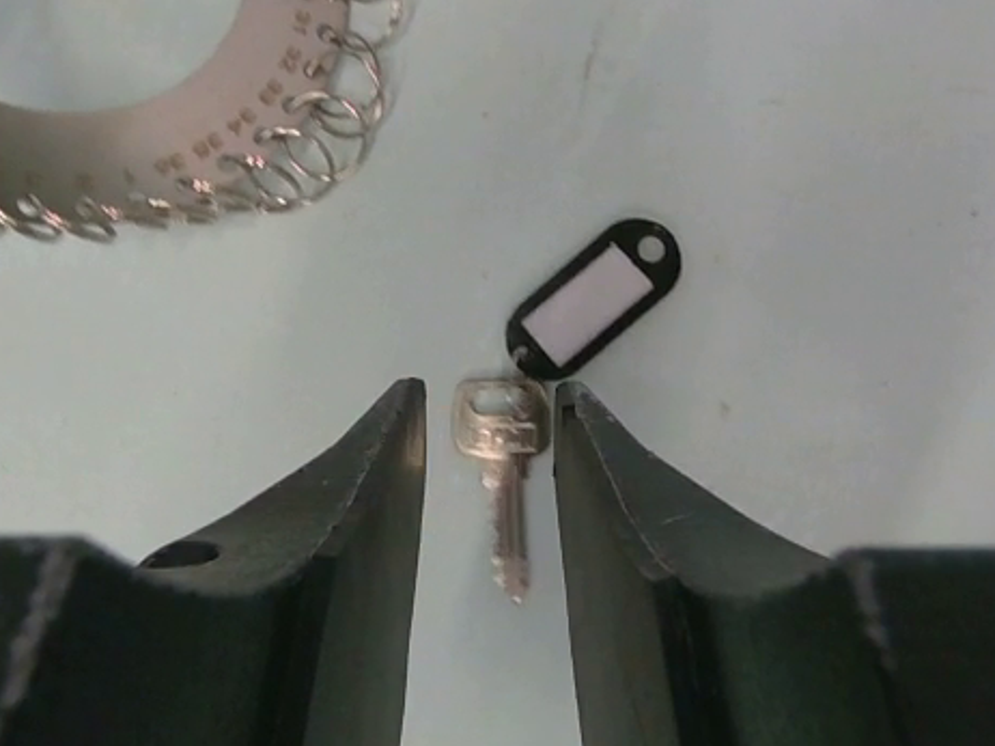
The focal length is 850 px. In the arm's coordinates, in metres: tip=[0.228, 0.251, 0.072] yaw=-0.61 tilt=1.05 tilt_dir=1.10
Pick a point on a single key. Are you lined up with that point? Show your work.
Single key: at (500, 484)
Going straight down, the gripper lands at: (542, 410)
Gap right in the picture: about -0.011 m
Gap up in the picture: about -0.017 m
Picture right, in the arm's axes = (cos(yaw), sin(yaw)) = (cos(-0.61), sin(-0.61)) = (0.820, -0.573)
Picture up, in the arm's axes = (-sin(yaw), cos(yaw)) = (0.573, 0.820)
Move = gap right * picture right + gap up * picture up = -0.011 * (0.820, -0.573) + (-0.017) * (0.573, 0.820) = (-0.019, -0.008) m
Goal = tip + move = (0.228, 0.251) + (-0.019, -0.008) = (0.209, 0.243) m
Length of the move = sqrt((-0.019)^2 + (-0.008)^2) = 0.021 m
Lined up (within 0.02 m)? 0.021 >= 0.02, so no
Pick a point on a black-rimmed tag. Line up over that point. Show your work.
Black-rimmed tag: at (586, 305)
Going straight down, the gripper lands at: (542, 410)
Gap right in the picture: about 0.011 m
Gap up in the picture: about 0.025 m
Picture right, in the arm's axes = (cos(yaw), sin(yaw)) = (cos(-0.61), sin(-0.61)) = (0.820, -0.573)
Picture up, in the arm's axes = (-sin(yaw), cos(yaw)) = (0.573, 0.820)
Move = gap right * picture right + gap up * picture up = 0.011 * (0.820, -0.573) + 0.025 * (0.573, 0.820) = (0.023, 0.014) m
Goal = tip + move = (0.228, 0.251) + (0.023, 0.014) = (0.251, 0.265) m
Length of the move = sqrt(0.023^2 + 0.014^2) = 0.027 m
Lined up to begin with (within 0.02 m)? 0.027 >= 0.02, so no
